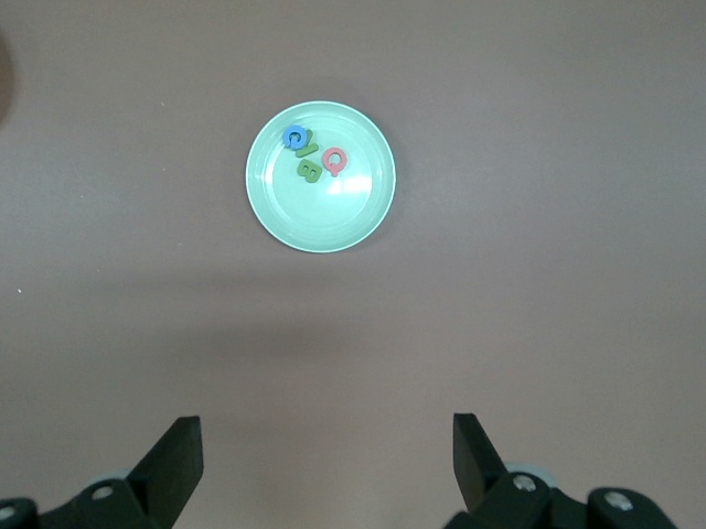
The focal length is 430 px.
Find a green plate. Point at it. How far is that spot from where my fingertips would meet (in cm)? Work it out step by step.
Where the fingertips would meet: pixel (327, 421), depth ≈ 16.4 cm
Green plate: pixel (324, 215), depth ≈ 58.7 cm
Forward = object depth − fingertip depth = 58.7 − 16.4 = 42.3 cm
Right of the fingertips ≈ -3.1 cm
Down from the fingertips ≈ -13.0 cm
Total distance = √(forward² + right² + down²) = √(42.3² + (-3.1)² + (-13.0)²) = 44.4 cm
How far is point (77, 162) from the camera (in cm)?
58.4
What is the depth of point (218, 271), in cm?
60.0
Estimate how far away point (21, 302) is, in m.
0.605
